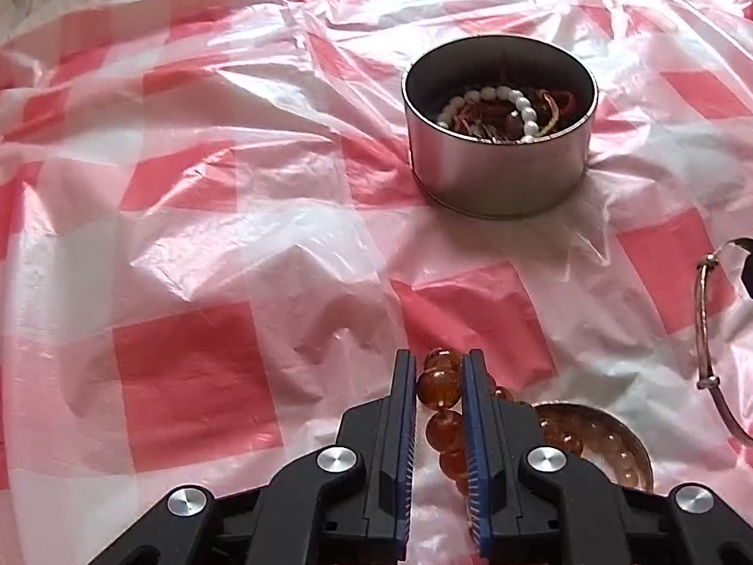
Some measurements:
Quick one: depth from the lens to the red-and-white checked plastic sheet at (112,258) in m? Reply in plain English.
0.171 meters from the camera.
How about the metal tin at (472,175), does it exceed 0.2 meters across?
no
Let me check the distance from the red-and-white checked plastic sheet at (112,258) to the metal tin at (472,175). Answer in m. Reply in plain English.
Around 0.163 meters, point to point.
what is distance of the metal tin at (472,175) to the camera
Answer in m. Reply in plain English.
Around 0.219 meters.
